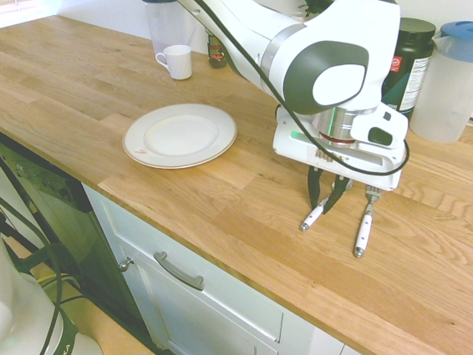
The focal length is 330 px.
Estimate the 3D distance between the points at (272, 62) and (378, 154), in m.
0.207
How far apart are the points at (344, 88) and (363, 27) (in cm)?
6.9
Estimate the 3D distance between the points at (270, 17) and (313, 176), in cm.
25.9
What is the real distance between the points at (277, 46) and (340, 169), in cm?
22.7
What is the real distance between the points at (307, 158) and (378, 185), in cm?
11.1
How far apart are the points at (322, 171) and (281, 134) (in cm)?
9.2
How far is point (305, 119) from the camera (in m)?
0.490
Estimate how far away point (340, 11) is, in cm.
35.2
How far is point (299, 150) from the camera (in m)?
0.517
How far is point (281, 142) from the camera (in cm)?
52.7
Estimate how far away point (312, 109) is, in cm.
35.7
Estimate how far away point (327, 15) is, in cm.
35.4
